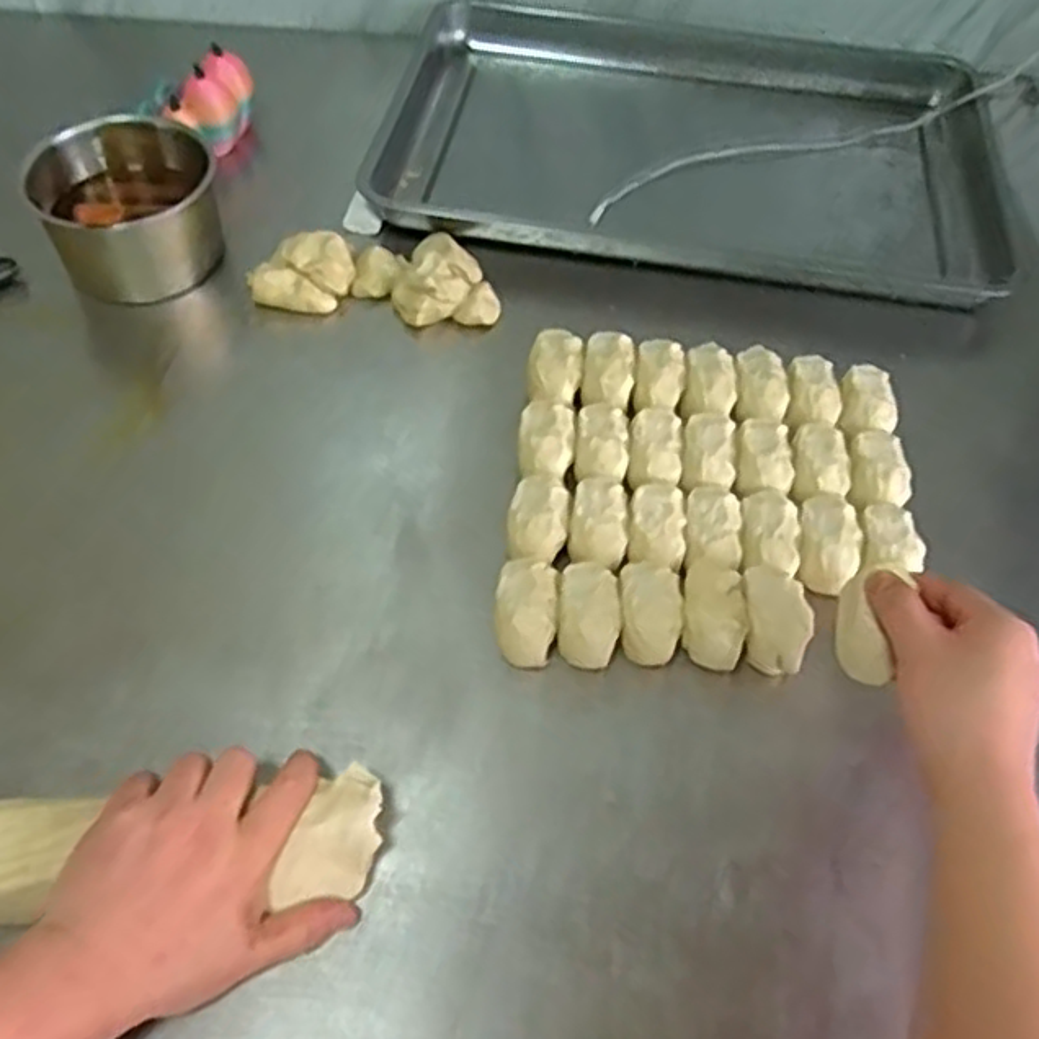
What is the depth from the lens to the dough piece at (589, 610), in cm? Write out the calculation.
Opposite edges: (589, 562), (589, 670)
Actual size across the view ~ 7.3 cm
Apparent size = 670 - 562 = 108 px
Focal length ~ 930 px
Depth = focal length * actual size / apparent size = 930 * 7.3 / 108 = 62.9 cm
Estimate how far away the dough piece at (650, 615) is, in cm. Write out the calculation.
Opposite edges: (649, 563), (652, 667)
Actual size across the view ~ 7.1 cm
Apparent size = sqrt((652 - 649)**2 + (667 - 563)**2) = 104 px
Depth = focal length * actual size / apparent size = 930 * 7.1 / 104 = 63.5 cm
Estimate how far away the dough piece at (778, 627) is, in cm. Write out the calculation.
Opposite edges: (766, 565), (771, 676)
Actual size across the view ~ 7.5 cm
Apparent size = sqrt((771 - 766)**2 + (676 - 565)**2) = 111 px
Depth = focal length * actual size / apparent size = 930 * 7.5 / 111 = 62.8 cm
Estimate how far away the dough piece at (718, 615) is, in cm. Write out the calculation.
Opposite edges: (715, 562), (712, 671)
Actual size across the view ~ 7.4 cm
Apparent size = sqrt((715 - 712)**2 + (671 - 562)**2) = 109 px
Depth = focal length * actual size / apparent size = 930 * 7.4 / 109 = 63.1 cm
